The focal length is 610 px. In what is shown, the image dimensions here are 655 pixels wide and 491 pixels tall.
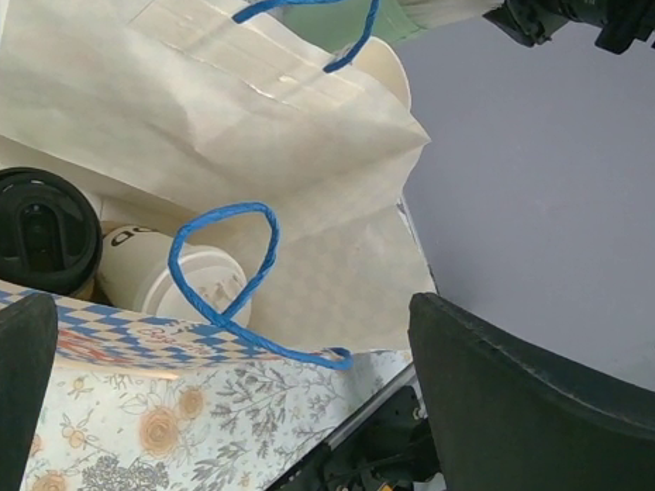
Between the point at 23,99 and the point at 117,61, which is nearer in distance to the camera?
the point at 117,61

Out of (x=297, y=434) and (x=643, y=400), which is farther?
(x=297, y=434)

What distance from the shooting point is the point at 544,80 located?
2.684ft

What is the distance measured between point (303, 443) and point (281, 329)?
0.844 ft

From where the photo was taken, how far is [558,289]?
893 mm

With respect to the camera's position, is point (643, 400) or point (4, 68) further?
point (4, 68)

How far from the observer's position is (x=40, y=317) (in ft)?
0.42

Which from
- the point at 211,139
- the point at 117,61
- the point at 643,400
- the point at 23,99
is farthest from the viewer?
the point at 211,139

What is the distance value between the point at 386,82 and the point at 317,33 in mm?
184

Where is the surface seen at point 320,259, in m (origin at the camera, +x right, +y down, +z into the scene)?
(-0.006, 0.009, 0.408)

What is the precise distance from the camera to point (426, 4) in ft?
2.27

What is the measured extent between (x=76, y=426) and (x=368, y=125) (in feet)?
1.06

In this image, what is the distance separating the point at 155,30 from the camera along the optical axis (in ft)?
0.99

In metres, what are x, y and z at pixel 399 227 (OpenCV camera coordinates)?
(0.041, -0.011, 0.372)

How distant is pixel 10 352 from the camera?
0.362 feet

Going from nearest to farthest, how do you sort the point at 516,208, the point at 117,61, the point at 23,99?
the point at 117,61 → the point at 23,99 → the point at 516,208

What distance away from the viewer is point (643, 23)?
499mm

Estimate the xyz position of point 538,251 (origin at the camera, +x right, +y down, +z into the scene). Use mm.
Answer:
(289, 7, 892)

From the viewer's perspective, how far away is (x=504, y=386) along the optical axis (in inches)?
4.00

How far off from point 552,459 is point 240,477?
1.771ft

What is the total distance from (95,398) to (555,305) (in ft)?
2.17

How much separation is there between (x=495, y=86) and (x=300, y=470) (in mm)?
561

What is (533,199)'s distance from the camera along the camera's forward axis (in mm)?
873
